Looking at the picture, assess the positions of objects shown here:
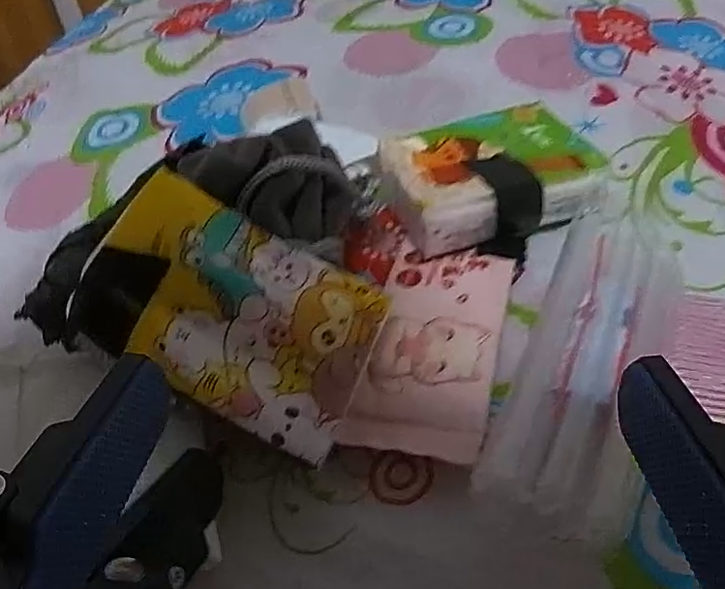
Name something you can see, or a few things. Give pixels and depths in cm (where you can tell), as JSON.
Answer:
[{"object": "clear plastic pack", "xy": [601, 326]}, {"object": "tissue pack", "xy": [454, 193], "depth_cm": 18.7}, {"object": "yellow cartoon pack", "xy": [253, 308], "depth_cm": 14.4}, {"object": "grey sock", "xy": [291, 182], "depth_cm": 17.6}, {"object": "pink pack", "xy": [436, 347], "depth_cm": 17.1}]

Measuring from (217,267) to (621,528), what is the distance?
0.396 ft

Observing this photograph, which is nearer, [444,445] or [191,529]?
[191,529]

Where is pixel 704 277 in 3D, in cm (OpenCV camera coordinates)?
(11.7, -0.2, 18.2)

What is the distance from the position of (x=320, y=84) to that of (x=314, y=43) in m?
0.055

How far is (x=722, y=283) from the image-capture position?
0.179 m

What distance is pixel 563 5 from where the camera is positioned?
328 millimetres

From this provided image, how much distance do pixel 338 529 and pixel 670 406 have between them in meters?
0.093

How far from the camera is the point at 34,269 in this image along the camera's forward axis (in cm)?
23.7

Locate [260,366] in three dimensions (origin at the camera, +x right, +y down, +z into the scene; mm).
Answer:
(-25, 18, 147)

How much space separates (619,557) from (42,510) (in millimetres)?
130

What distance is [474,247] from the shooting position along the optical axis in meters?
0.199

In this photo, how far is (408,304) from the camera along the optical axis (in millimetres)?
185

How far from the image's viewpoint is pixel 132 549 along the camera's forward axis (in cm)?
10.0

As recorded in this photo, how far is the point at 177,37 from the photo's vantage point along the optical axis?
1.231 ft

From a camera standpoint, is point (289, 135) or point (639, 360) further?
point (289, 135)

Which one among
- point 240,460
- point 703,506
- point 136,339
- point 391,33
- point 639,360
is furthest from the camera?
point 391,33

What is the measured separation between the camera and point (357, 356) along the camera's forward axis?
0.152m
